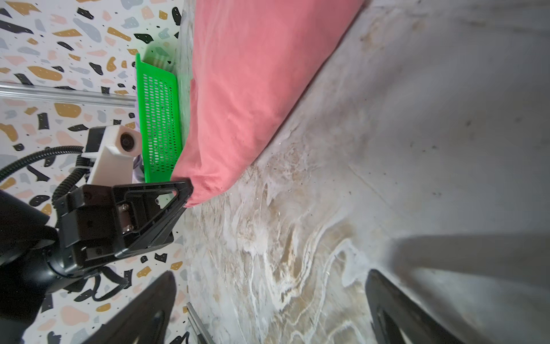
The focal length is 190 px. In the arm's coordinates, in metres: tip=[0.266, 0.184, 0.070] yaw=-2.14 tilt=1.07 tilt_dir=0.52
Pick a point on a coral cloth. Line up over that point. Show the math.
Coral cloth: at (262, 44)
Where the gripper would land: (339, 252)
Offset right in the image ≈ -0.026 m
Offset up in the image ≈ 0.121 m
Image right, in the arm's axes = (cos(yaw), sin(yaw)) = (cos(-2.14), sin(-2.14)) = (-0.539, -0.842)
Image up, in the arm's axes = (-sin(yaw), cos(yaw)) = (0.842, -0.539)
Move = offset right * image right + offset up * image up = -0.026 * (-0.539, -0.842) + 0.121 * (0.842, -0.539) = (0.116, -0.043) m
Goal = tip + move = (0.266, 0.184) + (0.116, -0.043) = (0.382, 0.141) m
Length of the move = sqrt(0.116^2 + (-0.043)^2) = 0.124 m
Lined up to begin with (within 0.02 m)? 0.124 >= 0.02, so no
